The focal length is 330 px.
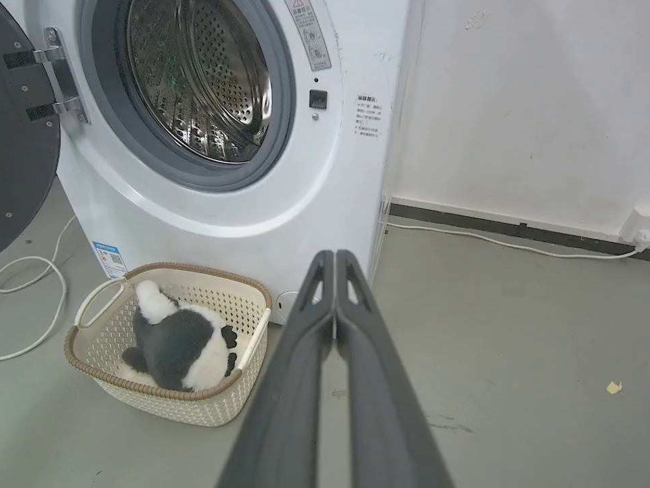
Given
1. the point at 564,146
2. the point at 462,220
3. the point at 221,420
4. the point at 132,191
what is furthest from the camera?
the point at 462,220

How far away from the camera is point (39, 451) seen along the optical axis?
0.52m

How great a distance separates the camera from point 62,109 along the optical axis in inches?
20.09

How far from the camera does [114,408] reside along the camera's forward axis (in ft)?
1.91

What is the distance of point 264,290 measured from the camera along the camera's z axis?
60.2cm

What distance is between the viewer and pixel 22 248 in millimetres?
924

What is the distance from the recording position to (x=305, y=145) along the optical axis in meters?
0.46

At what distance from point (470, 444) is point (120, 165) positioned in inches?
30.22

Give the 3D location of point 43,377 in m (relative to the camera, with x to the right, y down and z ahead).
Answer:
(-0.535, 0.254, 0.621)

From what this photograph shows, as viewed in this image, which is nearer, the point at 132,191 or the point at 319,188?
the point at 319,188

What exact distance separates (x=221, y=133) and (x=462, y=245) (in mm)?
733

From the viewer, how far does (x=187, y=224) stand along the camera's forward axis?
605mm

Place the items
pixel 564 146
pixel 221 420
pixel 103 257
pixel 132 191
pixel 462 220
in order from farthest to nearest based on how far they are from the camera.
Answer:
1. pixel 462 220
2. pixel 564 146
3. pixel 103 257
4. pixel 132 191
5. pixel 221 420

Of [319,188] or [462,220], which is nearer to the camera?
[319,188]

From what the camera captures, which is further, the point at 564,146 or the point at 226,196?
the point at 564,146

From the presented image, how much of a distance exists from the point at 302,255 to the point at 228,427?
0.32 metres

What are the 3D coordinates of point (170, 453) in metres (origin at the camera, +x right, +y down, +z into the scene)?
(-0.246, 0.335, 0.528)

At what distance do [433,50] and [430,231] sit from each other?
0.50 meters

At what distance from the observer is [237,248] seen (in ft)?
1.94

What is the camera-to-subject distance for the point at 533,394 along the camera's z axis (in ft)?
2.05

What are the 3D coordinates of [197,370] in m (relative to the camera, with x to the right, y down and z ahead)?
(-0.206, 0.203, 0.539)

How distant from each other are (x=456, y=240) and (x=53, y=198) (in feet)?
4.42

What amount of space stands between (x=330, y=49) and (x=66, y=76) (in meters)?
0.43
